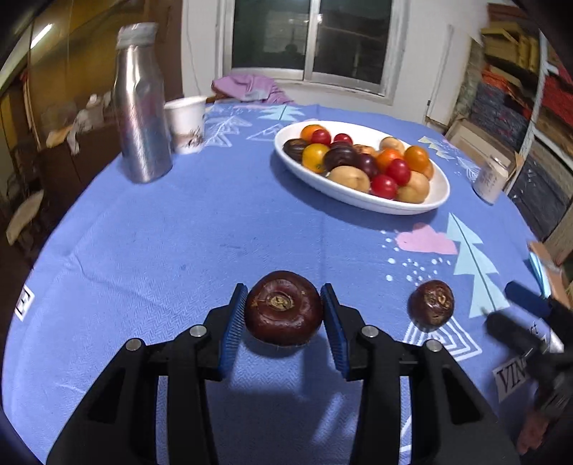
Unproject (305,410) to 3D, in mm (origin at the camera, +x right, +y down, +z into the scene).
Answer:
(13, 104, 100)

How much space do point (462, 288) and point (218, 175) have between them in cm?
31.1

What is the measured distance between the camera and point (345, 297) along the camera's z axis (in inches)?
6.26

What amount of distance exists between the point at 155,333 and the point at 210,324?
0.075 meters

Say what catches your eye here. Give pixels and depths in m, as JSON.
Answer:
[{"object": "large dark fruit", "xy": [283, 307], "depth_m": 0.105}]

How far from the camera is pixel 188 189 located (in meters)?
0.241

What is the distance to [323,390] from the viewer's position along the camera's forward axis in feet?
0.359

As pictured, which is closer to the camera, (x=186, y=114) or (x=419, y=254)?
(x=419, y=254)

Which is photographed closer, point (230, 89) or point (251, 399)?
point (251, 399)

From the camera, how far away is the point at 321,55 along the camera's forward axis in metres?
1.057

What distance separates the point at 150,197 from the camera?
227 millimetres

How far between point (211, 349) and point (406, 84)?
165.7 cm

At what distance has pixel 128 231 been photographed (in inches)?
7.28

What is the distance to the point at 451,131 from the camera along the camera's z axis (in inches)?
43.05

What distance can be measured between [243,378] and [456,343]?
0.171m

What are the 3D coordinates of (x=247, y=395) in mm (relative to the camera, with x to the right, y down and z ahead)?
(-21, 95, 105)

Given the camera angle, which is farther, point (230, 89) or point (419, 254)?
point (230, 89)

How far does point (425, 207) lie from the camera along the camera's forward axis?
18.8 cm
